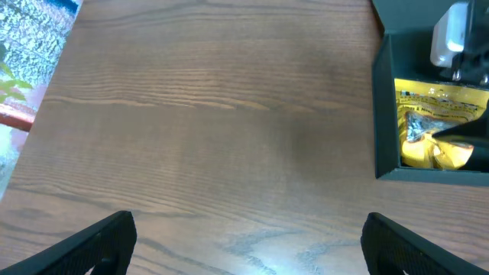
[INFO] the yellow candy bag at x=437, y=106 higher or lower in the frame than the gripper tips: higher
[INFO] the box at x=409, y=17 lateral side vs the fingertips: right
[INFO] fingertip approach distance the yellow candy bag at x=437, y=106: 23.5 cm
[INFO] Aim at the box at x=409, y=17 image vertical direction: up
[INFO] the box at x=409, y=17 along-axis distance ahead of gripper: 28.9 cm
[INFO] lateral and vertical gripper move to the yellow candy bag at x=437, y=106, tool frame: 24.8 cm to the right, 3.2 cm down
